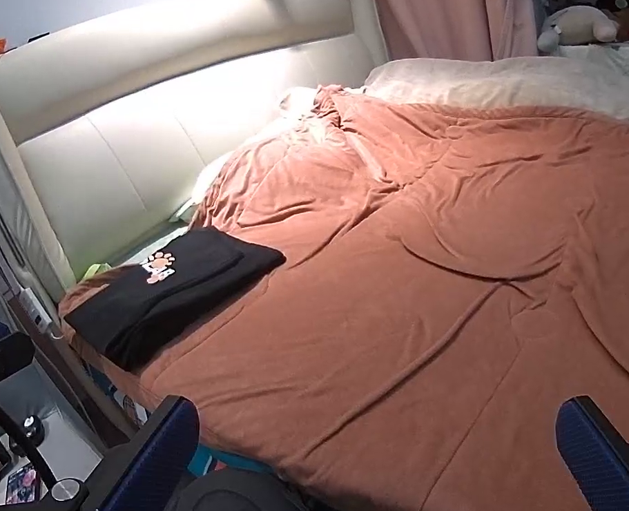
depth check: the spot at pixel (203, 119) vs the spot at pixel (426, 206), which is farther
spot at pixel (203, 119)
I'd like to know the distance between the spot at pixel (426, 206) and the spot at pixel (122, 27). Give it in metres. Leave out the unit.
1.25
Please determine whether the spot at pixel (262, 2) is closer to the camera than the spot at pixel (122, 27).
No.
